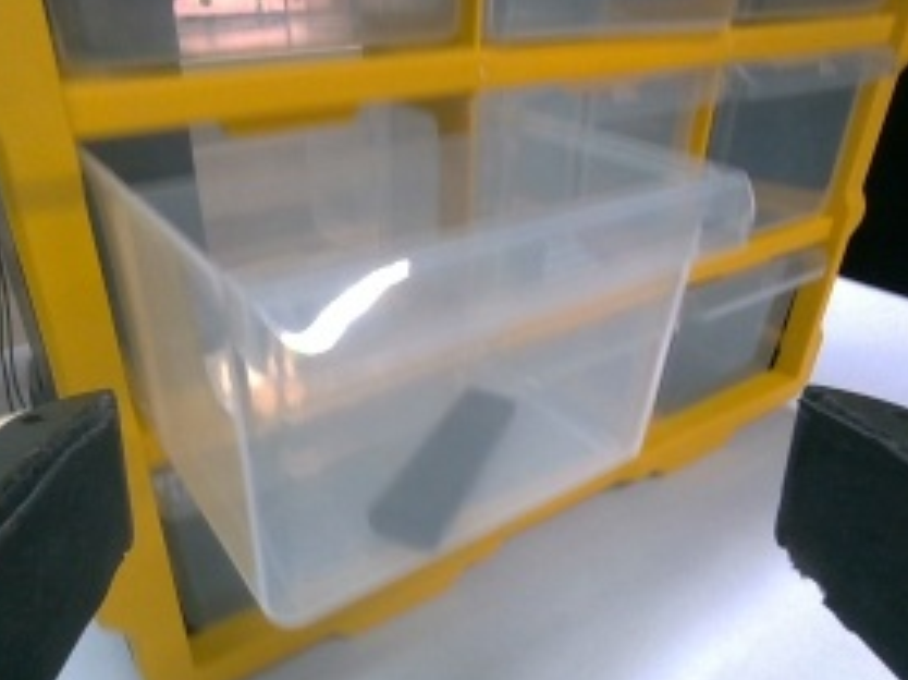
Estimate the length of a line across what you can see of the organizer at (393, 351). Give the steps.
True size ≈ 14.0 cm
Opposite edges: (139, 401), (682, 285)
Size in the image = √((682 - 139)² + (401 - 285)²) = 555 px
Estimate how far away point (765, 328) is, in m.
0.395
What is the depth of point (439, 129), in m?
0.223
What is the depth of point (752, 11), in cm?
27.8
